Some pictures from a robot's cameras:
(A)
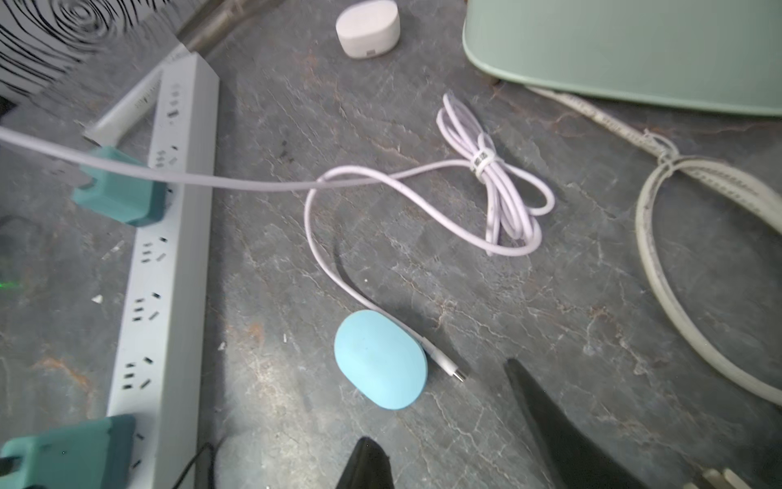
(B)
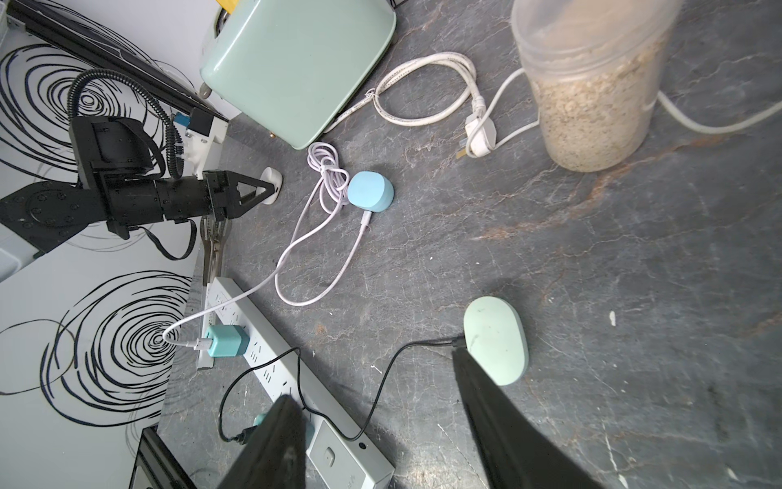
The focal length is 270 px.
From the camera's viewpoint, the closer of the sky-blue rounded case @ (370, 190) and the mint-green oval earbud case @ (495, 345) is the mint-green oval earbud case.
